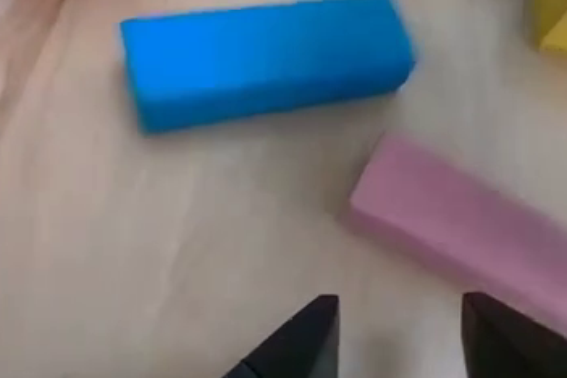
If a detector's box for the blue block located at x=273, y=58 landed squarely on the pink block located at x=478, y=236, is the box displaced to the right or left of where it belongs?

Right.

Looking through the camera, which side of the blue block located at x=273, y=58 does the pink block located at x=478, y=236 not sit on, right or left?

Left.

